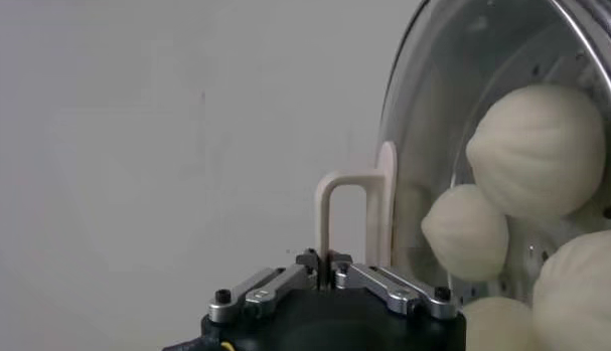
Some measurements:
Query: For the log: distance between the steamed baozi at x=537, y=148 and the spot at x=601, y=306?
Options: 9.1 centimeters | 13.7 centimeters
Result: 9.1 centimeters
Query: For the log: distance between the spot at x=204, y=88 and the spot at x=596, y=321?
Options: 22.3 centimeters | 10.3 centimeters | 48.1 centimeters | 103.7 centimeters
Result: 48.1 centimeters
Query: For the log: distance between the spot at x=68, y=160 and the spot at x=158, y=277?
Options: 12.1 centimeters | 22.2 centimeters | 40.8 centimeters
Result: 22.2 centimeters
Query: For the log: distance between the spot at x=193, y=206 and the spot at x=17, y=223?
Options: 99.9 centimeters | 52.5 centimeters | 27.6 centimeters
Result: 27.6 centimeters
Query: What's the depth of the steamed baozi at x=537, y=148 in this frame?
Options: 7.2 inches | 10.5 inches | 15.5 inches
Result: 7.2 inches
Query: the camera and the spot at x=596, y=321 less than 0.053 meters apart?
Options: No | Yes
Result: No
